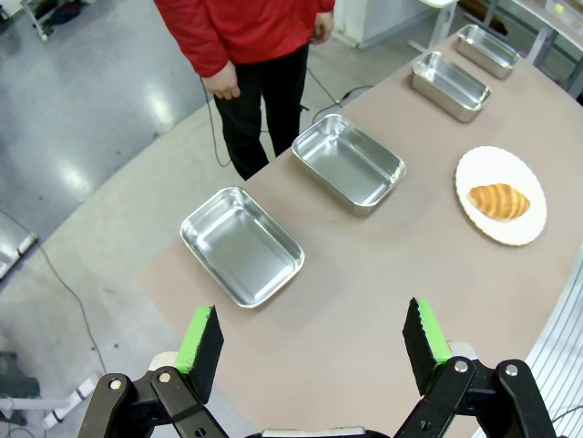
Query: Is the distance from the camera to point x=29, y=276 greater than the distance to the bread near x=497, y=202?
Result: Yes
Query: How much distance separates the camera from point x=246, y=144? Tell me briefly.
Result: Point x=246, y=144 sits about 124.4cm away.
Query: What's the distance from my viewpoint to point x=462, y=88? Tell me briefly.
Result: It's about 69.2cm away.
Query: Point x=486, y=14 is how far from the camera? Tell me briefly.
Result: Looks like 215.8cm.
